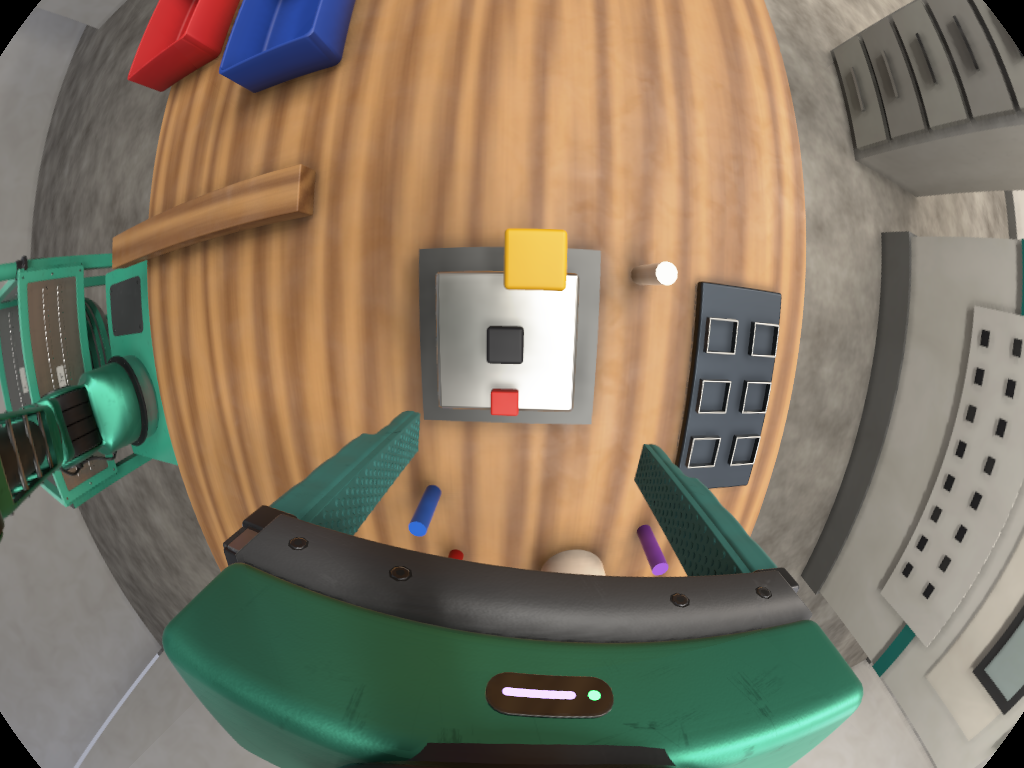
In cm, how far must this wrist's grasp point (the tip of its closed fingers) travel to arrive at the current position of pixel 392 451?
8.0

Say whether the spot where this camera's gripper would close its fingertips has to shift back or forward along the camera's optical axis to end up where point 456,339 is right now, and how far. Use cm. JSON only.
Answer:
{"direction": "forward", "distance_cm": 7.9}

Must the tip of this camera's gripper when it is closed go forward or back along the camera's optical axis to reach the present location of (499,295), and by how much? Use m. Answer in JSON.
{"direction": "forward", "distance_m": 0.069}

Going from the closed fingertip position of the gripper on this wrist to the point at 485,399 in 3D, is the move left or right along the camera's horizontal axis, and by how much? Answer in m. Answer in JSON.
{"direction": "left", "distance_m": 0.032}

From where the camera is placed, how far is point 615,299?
32.1 cm

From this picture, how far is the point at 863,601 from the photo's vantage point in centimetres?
94.4

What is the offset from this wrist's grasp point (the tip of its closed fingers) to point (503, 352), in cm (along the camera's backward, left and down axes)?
(-6.6, 1.7, -6.0)

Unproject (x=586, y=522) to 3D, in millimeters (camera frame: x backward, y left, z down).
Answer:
(-384, -83, 155)

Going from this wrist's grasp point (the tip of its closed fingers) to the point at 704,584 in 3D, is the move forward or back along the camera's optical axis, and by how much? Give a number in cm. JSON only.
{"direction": "back", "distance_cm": 13.7}

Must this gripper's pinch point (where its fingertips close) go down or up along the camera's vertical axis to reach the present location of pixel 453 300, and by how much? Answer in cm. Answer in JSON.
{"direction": "up", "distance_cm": 10.1}

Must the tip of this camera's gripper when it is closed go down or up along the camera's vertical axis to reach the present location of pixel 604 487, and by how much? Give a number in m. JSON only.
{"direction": "down", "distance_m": 0.073}

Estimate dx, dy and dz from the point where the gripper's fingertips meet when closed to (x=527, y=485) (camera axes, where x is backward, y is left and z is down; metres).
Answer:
(-0.169, -0.006, 0.069)

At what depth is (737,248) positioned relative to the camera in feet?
0.984

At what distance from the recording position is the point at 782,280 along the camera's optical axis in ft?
0.999

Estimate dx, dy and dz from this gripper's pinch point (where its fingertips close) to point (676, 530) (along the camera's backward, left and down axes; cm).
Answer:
(6.7, -6.0, 2.6)

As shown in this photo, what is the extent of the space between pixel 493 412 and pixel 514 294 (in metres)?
0.093

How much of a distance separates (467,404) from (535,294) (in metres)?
0.104

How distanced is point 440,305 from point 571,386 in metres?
0.122

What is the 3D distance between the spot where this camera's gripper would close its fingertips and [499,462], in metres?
0.170

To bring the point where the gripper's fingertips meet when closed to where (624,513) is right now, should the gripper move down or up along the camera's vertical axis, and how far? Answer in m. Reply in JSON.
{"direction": "down", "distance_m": 0.108}
